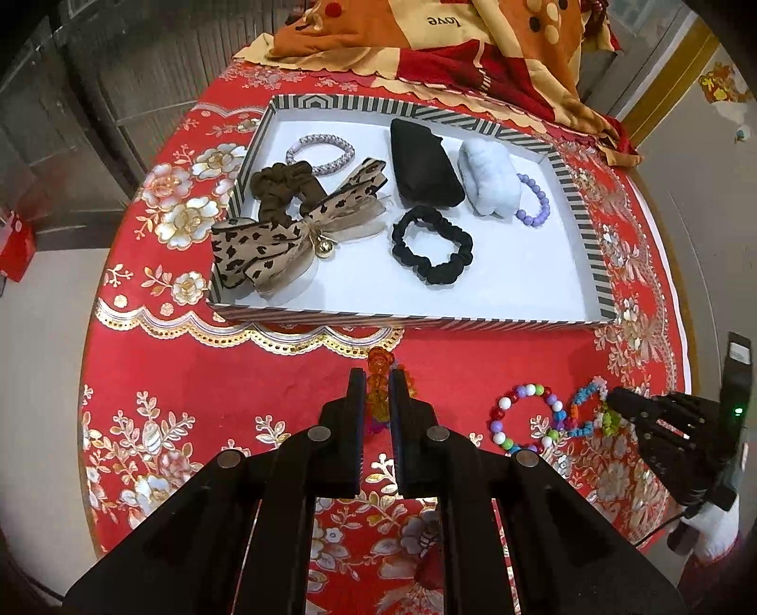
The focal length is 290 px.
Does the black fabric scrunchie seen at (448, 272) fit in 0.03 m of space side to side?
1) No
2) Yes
1) No

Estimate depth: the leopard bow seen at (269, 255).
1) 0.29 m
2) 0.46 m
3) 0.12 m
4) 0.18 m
4) 0.18 m

